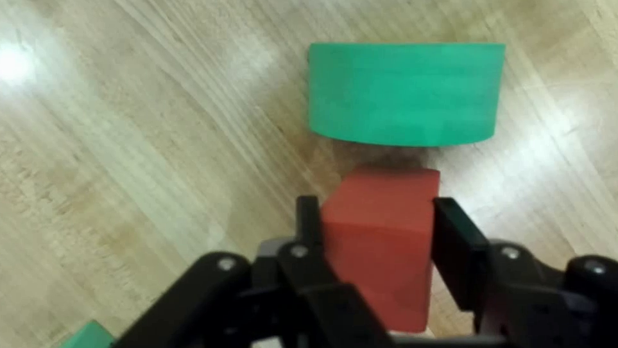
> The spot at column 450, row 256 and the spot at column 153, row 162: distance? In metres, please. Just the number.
0.145
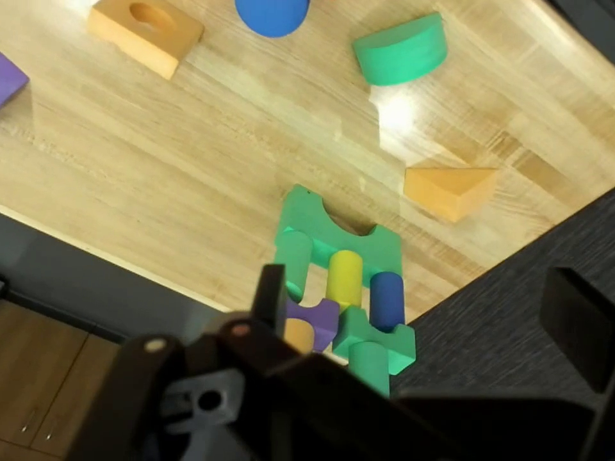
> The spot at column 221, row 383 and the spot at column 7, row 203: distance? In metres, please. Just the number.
0.659
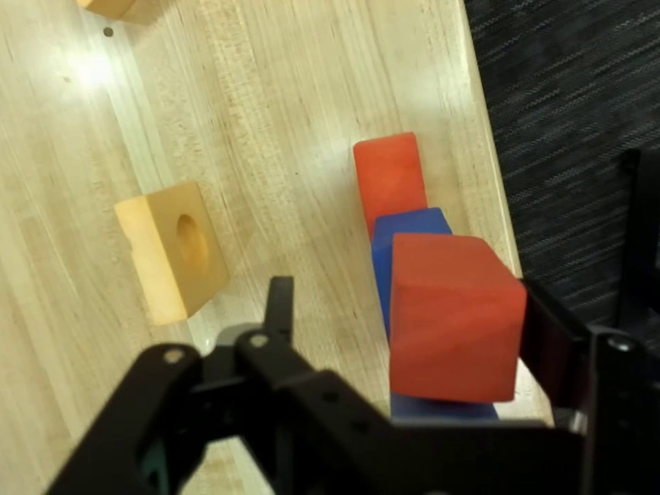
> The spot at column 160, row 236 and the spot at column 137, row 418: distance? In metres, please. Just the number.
0.201
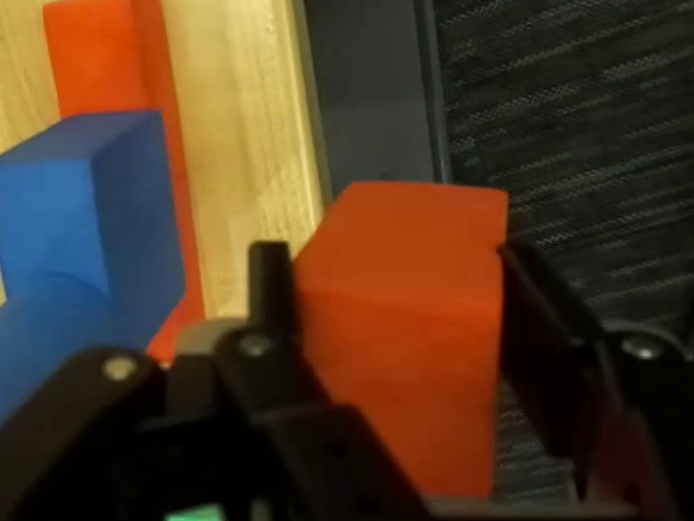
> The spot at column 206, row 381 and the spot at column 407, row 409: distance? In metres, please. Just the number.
0.053
